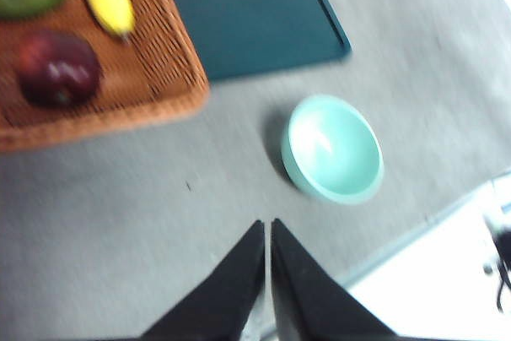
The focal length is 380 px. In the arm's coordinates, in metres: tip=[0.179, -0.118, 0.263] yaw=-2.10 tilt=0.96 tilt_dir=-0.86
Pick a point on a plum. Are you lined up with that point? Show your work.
Plum: at (57, 69)
Going straight down, the gripper lands at: (147, 313)
Error right in the image ≈ -0.104 m
Error up in the image ≈ 0.163 m
Image right, in the arm's axes = (cos(yaw), sin(yaw)) = (cos(-2.10), sin(-2.10)) = (-0.505, -0.863)
Image up, in the arm's axes = (-sin(yaw), cos(yaw)) = (0.863, -0.505)
Move = error right × image right + error up × image up = -0.104 × (-0.505, -0.863) + 0.163 × (0.863, -0.505) = (0.193, 0.007) m
Target = tip + move = (0.179, -0.118) + (0.193, 0.007) = (0.372, -0.111) m
Length of the move = √(0.193² + 0.007²) = 0.193 m
Lined up (within 0.02 m)? 0.193 ≥ 0.02, so no
